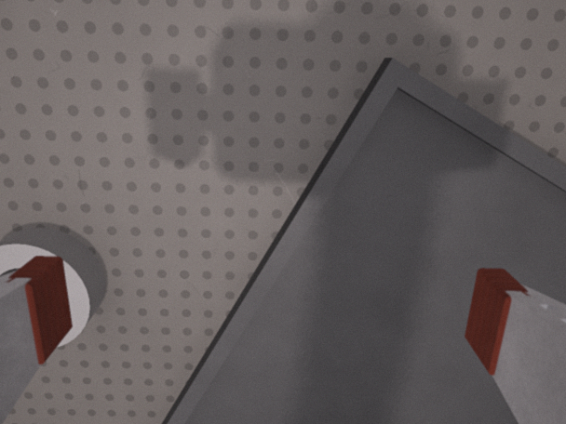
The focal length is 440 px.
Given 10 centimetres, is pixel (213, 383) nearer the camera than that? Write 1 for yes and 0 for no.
0
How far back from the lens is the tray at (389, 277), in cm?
About 21.3 centimetres
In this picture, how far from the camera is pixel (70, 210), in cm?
About 20.3 centimetres
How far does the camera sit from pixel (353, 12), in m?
About 0.175 metres
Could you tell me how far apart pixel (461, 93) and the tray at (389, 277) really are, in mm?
About 90 millimetres
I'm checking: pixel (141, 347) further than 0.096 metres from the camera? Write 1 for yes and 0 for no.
1
